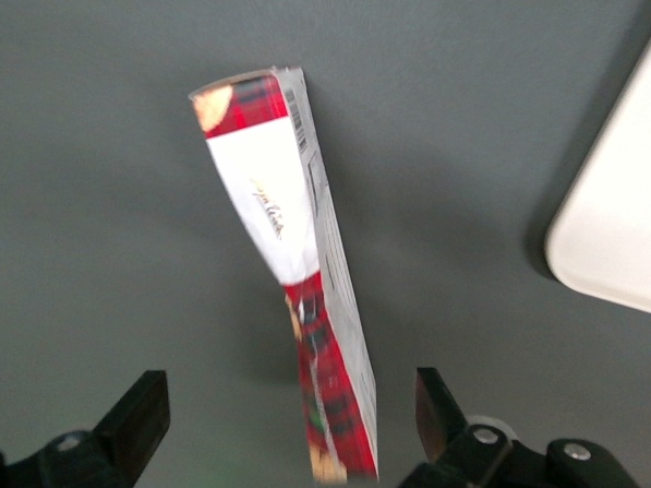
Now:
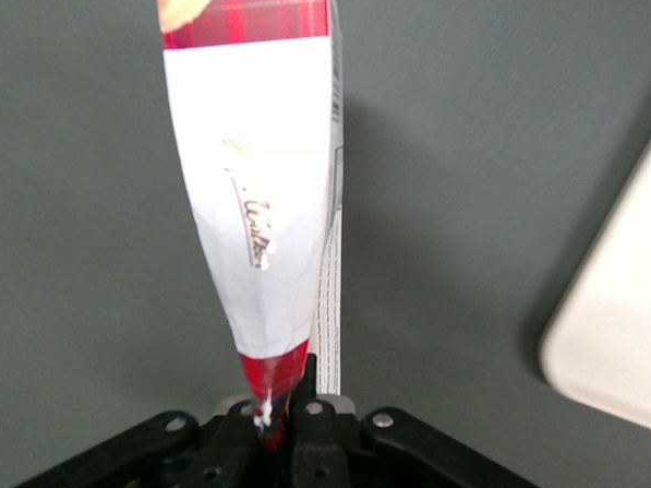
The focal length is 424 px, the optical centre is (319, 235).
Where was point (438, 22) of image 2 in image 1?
out of view
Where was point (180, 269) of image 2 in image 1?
[197, 196]
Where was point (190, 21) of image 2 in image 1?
moved
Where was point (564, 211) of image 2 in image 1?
[560, 112]
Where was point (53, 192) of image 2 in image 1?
[71, 132]
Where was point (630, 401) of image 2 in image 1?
[622, 289]
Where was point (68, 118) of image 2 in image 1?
[74, 57]
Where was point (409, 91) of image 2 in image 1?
[403, 0]
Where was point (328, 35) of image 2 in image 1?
moved
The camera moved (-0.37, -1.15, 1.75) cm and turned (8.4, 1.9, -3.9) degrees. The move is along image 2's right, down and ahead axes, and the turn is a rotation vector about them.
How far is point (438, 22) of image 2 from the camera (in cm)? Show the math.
Same point in image 1: out of view, so can't triangulate
Estimated depth ~ 22.2 cm
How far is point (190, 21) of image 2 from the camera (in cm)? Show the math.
Same point in image 1: it moved, so can't triangulate
Estimated depth ~ 7.8 cm
